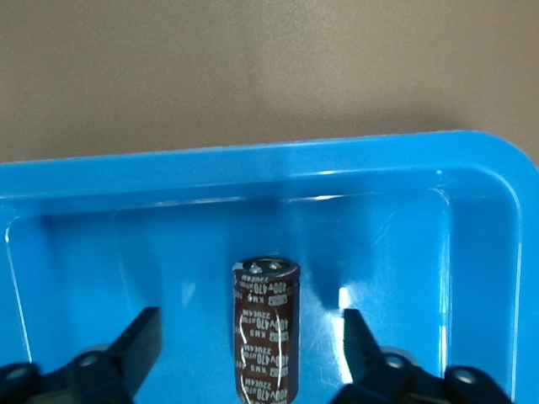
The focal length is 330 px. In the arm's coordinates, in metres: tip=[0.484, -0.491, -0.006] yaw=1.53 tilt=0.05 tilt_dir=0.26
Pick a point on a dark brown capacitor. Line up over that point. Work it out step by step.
Dark brown capacitor: at (265, 328)
Where the gripper would land: (251, 328)
Offset right in the image ≈ 0.007 m
Offset up in the image ≈ 0.015 m
Image right, in the arm's axes = (cos(yaw), sin(yaw)) = (cos(1.53), sin(1.53)) = (0.041, 0.999)
Image up, in the arm's axes = (-sin(yaw), cos(yaw)) = (-0.999, 0.041)
Move = offset right × image right + offset up × image up = 0.007 × (0.041, 0.999) + 0.015 × (-0.999, 0.041) = (-0.015, 0.008) m
Target = tip + move = (0.484, -0.491) + (-0.015, 0.008) = (0.469, -0.483) m
Distance to move = √((-0.015)² + 0.008²) = 0.017 m
Lined up already (within 0.02 m)? 0.017 < 0.02, so yes
